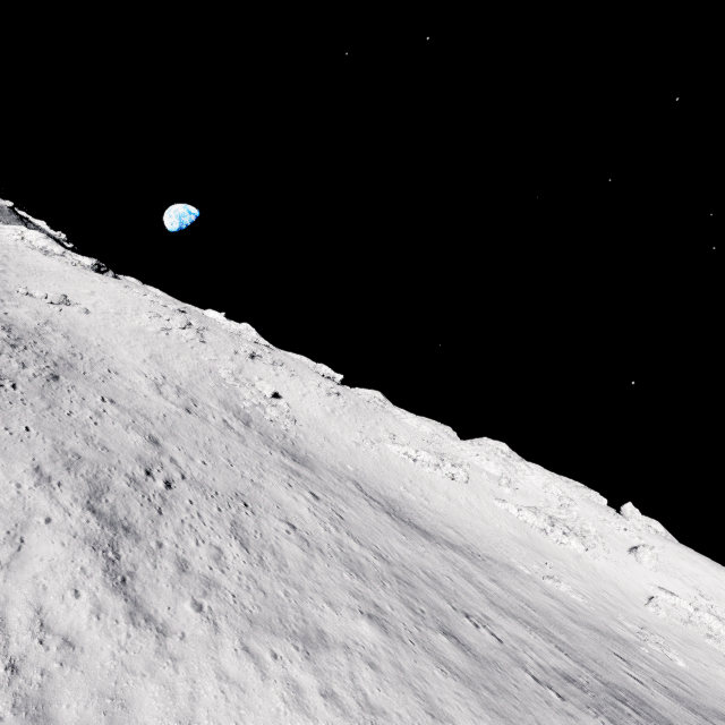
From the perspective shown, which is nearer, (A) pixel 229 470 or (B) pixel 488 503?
(A) pixel 229 470

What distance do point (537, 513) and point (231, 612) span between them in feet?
152

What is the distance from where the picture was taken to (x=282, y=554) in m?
15.4

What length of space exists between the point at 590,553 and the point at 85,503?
173 feet

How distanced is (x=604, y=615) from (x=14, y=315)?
176ft

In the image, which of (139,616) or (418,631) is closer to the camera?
(139,616)

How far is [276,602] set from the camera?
12.6 metres

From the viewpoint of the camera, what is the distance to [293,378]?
5125 centimetres

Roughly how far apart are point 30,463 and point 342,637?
12267 mm

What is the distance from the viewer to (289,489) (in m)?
22.4

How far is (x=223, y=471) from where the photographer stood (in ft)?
65.3

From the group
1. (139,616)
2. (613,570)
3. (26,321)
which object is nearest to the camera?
(139,616)

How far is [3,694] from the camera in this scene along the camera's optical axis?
22.0 ft

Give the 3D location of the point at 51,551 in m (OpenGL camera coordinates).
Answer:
(-8.50, -5.15, -9.91)

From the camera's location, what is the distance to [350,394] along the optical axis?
2339 inches

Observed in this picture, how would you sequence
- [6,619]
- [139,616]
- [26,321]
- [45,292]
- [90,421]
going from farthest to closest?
[45,292] > [26,321] > [90,421] > [139,616] > [6,619]

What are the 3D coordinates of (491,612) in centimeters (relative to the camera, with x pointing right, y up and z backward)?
(715, -1390, -2017)

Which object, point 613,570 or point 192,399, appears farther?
point 613,570

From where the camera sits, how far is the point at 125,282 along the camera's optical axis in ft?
178

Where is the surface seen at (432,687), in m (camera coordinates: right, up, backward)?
(2.32, -10.82, -12.09)

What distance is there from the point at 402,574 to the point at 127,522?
1335 cm

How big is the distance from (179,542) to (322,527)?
8367 mm

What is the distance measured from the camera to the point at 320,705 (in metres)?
9.62
